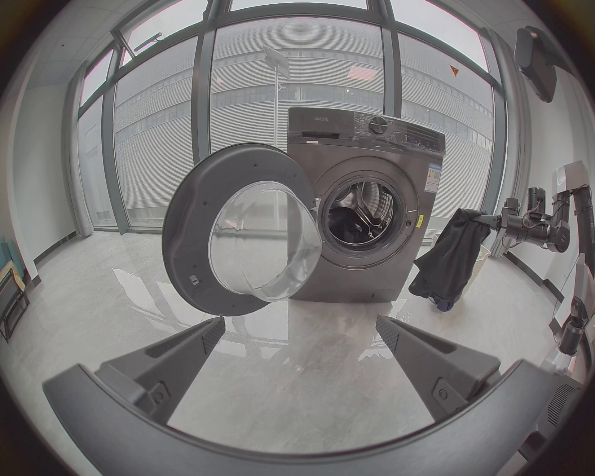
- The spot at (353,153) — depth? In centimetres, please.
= 47.3
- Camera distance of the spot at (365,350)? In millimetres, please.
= 545
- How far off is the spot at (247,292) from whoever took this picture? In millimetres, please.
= 399
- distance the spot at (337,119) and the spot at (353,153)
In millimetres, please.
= 119
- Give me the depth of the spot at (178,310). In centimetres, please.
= 67.6
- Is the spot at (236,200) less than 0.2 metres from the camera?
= no
